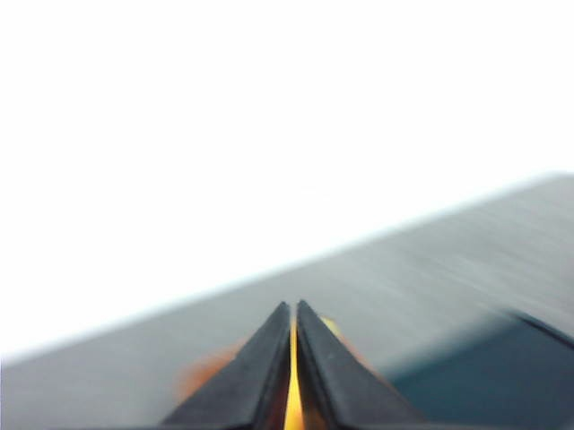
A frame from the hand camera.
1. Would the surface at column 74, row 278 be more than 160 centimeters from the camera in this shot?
no
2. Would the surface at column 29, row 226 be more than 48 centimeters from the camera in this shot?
yes
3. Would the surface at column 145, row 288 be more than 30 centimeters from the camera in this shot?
yes
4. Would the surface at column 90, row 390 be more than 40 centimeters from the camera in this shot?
yes
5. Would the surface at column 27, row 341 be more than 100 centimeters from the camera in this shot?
no
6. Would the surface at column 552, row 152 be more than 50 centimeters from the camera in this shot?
yes
